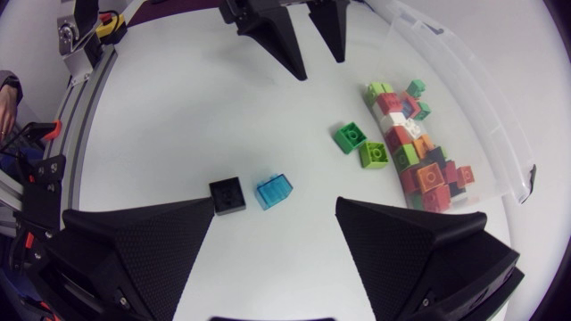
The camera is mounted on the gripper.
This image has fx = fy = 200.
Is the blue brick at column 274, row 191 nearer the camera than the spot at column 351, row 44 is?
yep

